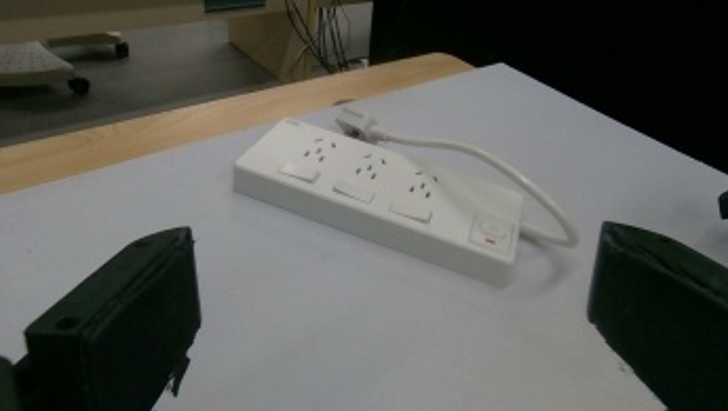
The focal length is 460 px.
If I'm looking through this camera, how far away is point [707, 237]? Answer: 402 millimeters
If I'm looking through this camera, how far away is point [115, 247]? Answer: 295 millimeters
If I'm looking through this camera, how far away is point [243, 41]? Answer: 2047 millimeters
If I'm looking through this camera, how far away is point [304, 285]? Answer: 294 millimeters
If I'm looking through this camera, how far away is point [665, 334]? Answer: 77 millimeters
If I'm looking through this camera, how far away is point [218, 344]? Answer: 252 millimeters
